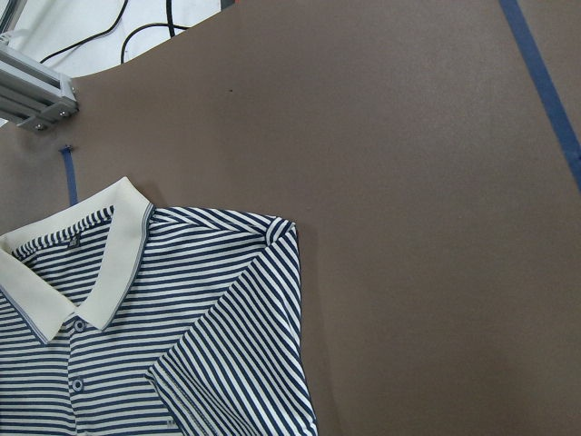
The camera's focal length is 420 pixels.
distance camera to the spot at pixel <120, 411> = 0.348 metres.
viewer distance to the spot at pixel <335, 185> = 0.316 metres.
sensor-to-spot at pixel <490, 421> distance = 0.256 metres.
